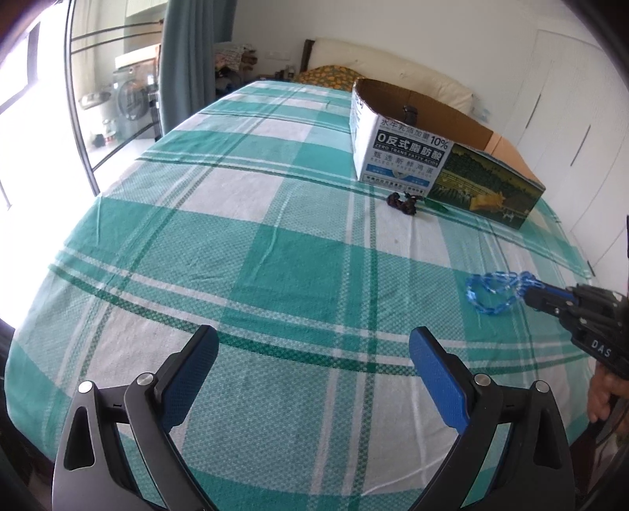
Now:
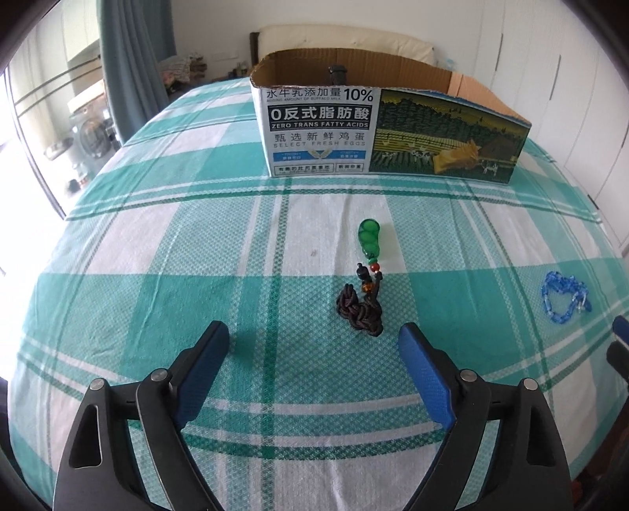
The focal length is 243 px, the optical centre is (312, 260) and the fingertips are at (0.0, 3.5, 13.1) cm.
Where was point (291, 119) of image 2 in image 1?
[390, 144]
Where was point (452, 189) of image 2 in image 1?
[479, 224]
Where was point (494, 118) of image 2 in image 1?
[520, 180]
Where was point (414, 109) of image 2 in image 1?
[469, 162]
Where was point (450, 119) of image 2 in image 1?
[491, 174]
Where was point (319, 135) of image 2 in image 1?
[404, 162]
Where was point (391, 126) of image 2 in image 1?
[451, 169]
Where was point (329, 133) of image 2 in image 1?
[411, 162]
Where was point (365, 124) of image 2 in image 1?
[436, 163]
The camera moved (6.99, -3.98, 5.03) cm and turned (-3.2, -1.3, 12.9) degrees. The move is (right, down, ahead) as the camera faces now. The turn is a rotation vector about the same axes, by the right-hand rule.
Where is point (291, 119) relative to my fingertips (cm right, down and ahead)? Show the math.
Match in image 1: (390, 144)
Lens distortion: too large to triangulate
Estimated depth ≈ 15.7 cm
Right of the camera ≈ -1.5 cm
Down from the camera ≈ -10.4 cm
From the fingertips = (right, down, depth) - fingertips = (-1.5, -10.4, 15.7) - (0.0, 3.5, 13.1) = (-1.5, -13.9, 2.6) cm
Between the fingers? no
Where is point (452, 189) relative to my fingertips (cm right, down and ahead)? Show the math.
Match in image 1: (479, 224)
Lens distortion: too large to triangulate
Estimated depth ≈ 19.5 cm
Right of the camera ≈ 13.2 cm
Down from the camera ≈ -6.7 cm
From the fingertips = (right, down, depth) - fingertips = (13.2, -6.7, 19.5) - (0.0, 3.5, 13.1) = (13.2, -10.2, 6.4) cm
Between the fingers? no
